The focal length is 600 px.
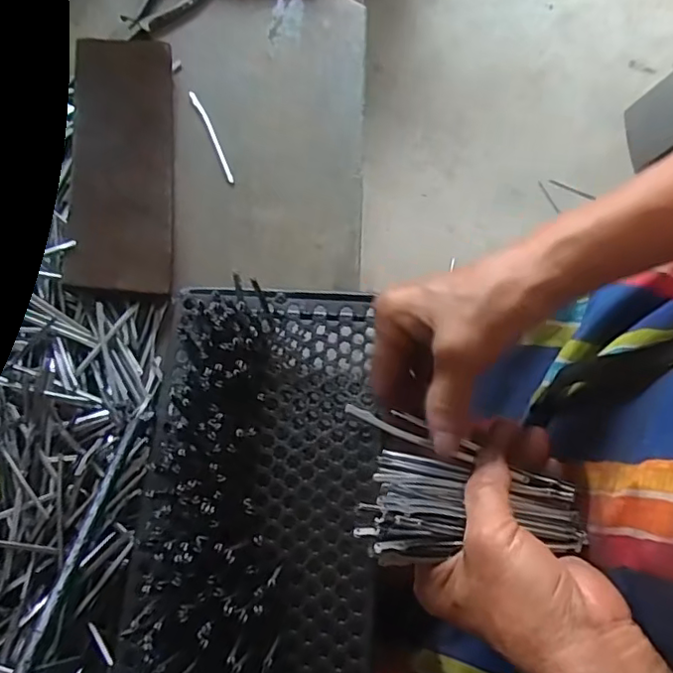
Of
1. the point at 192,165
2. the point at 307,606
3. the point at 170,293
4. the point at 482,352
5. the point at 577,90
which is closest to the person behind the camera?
the point at 482,352

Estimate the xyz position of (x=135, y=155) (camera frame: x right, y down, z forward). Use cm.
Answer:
(-17.7, -16.0, 52.5)

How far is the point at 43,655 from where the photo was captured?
0.375 meters

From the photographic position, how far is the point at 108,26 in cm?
59.6

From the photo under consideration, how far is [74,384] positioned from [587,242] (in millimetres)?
367

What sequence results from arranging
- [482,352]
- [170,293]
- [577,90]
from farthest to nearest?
[577,90], [170,293], [482,352]

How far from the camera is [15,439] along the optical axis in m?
0.407

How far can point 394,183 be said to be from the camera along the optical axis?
3.713ft

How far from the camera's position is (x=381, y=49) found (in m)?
1.175

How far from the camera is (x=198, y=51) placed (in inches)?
22.92

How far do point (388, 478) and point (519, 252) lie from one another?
0.452ft

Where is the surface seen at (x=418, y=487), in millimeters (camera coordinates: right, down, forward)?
(44, 81, 318)

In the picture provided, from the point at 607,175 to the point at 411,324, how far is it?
98.3 cm

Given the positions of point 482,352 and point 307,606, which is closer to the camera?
point 482,352

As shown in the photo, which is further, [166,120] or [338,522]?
[166,120]

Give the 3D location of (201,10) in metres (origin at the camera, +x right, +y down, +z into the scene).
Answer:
(-0.135, -0.324, 0.592)

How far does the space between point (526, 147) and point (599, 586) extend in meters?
1.035

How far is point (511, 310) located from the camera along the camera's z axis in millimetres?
297

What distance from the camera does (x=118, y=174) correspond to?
0.519 metres

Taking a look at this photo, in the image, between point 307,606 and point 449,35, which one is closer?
point 307,606

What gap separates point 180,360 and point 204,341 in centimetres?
2.0

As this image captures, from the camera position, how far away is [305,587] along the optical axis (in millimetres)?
345

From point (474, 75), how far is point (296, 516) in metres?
1.100
